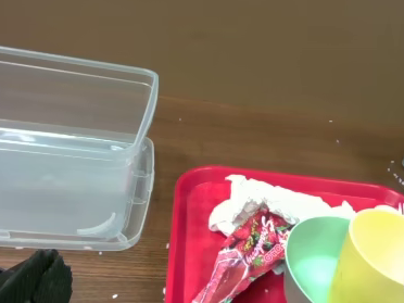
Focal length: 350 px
The forward offset of the wrapper at x=242, y=262 from the gripper's fingertips along the gripper's axis is 157 mm.
